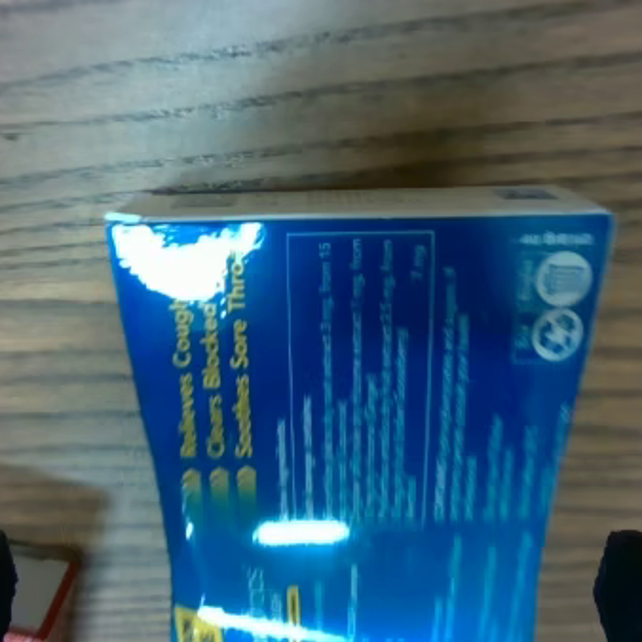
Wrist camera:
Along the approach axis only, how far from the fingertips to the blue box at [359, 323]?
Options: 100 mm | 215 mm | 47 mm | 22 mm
22 mm
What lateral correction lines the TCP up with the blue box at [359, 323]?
right: 10 mm
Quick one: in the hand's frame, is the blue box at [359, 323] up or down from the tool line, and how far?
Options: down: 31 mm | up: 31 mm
up: 31 mm
